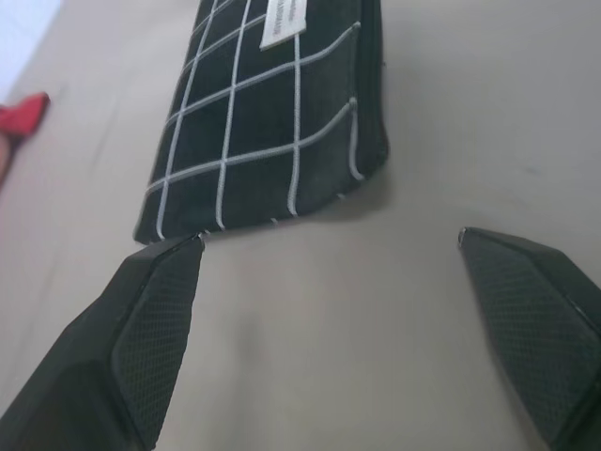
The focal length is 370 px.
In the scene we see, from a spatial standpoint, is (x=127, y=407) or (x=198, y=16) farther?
(x=198, y=16)

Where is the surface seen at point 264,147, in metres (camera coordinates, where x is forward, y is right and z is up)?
(0.140, -0.014, 0.030)

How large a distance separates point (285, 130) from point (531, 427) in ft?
0.370

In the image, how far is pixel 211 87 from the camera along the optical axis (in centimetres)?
17.4

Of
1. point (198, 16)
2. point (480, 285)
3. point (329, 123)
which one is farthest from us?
point (198, 16)

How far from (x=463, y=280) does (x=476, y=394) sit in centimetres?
2.9

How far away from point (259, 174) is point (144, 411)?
0.091 meters

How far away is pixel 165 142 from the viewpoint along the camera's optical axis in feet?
0.604

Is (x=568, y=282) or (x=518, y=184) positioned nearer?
(x=568, y=282)

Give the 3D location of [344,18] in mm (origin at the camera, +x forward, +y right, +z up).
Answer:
(134, 16, 77)

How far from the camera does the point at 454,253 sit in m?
0.103

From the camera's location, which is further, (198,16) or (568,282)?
(198,16)

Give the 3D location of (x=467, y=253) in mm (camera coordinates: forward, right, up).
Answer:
(94, 42, -7)

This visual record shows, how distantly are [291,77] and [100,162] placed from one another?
0.603 ft

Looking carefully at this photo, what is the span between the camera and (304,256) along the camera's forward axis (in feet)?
0.427

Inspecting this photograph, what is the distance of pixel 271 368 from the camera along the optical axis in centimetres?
11.4

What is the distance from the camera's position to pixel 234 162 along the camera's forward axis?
0.482 ft

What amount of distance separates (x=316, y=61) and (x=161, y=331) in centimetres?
11.1

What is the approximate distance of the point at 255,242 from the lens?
0.148m

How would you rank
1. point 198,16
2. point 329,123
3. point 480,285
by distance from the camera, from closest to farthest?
1. point 480,285
2. point 329,123
3. point 198,16

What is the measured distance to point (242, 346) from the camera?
0.121 meters

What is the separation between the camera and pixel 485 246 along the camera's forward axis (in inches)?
3.44

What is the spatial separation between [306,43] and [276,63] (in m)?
0.015
